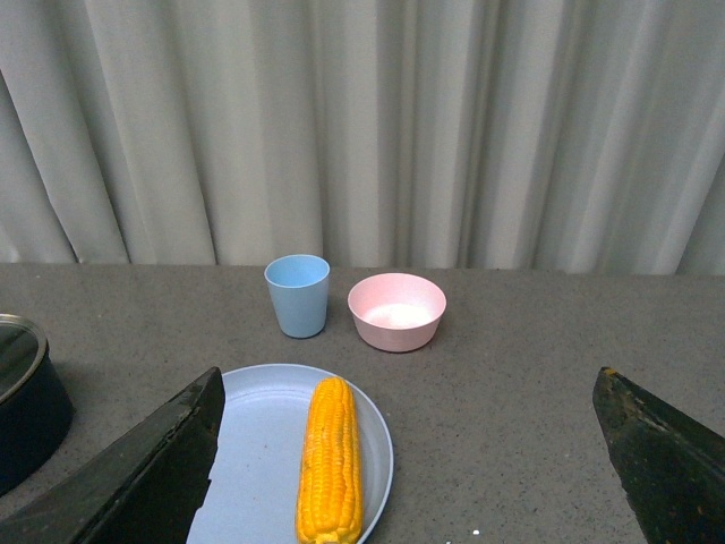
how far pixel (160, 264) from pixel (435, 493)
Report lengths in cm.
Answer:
Straight line: 54.9 centimetres.
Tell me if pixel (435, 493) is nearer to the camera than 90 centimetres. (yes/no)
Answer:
yes
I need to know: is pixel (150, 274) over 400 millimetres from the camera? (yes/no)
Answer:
yes
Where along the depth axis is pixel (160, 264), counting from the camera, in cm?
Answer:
It's about 71.3 centimetres away.
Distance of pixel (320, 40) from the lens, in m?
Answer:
The camera is 0.571 metres from pixel (320, 40).
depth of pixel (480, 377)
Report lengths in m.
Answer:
Close to 0.492 metres.
